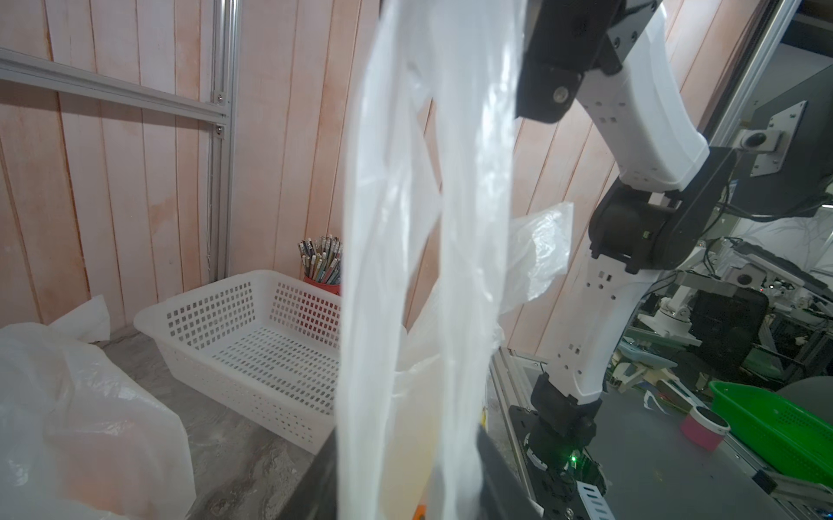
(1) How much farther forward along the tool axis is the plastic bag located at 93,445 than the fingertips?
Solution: 8.5 centimetres
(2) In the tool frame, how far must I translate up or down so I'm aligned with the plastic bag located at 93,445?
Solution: Down by 13.7 centimetres
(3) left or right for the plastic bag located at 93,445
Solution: Left
